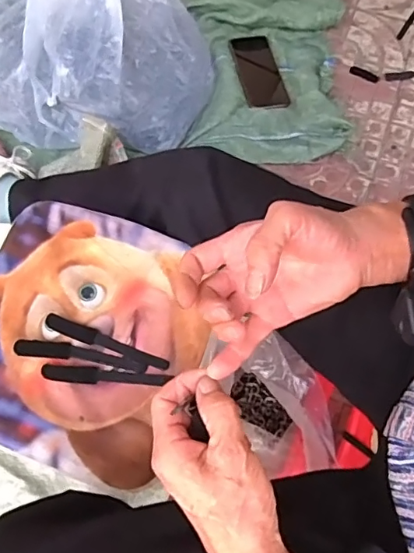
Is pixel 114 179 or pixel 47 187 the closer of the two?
pixel 114 179

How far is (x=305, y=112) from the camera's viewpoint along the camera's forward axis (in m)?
0.88

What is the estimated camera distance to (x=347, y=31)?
3.319 feet

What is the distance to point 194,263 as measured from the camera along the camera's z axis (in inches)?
13.77

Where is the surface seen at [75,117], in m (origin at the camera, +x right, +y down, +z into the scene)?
(-0.224, -0.268, 0.844)

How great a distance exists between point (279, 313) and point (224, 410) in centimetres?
8.0

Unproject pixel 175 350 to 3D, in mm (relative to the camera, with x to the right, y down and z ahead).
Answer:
(-34, 76, 532)

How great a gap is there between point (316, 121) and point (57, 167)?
0.44 m

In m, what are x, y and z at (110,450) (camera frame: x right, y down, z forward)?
(-0.095, 0.168, 0.501)

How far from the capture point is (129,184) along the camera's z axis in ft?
1.99

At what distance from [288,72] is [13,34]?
1.615 ft

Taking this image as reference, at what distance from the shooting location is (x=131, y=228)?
0.57m

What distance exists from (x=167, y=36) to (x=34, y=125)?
0.869 feet

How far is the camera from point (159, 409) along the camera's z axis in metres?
0.33

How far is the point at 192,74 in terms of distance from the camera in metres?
0.86

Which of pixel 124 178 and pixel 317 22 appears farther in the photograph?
pixel 317 22

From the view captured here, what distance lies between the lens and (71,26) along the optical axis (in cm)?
75.9

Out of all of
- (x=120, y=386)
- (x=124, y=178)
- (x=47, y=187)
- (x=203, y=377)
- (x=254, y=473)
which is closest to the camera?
(x=254, y=473)

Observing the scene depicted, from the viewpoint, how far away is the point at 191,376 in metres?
0.34

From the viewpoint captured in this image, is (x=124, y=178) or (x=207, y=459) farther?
(x=124, y=178)

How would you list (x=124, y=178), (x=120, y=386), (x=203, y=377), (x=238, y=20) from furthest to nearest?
(x=238, y=20)
(x=124, y=178)
(x=120, y=386)
(x=203, y=377)

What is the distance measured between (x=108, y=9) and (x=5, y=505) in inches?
28.85

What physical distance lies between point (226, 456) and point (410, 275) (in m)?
0.17
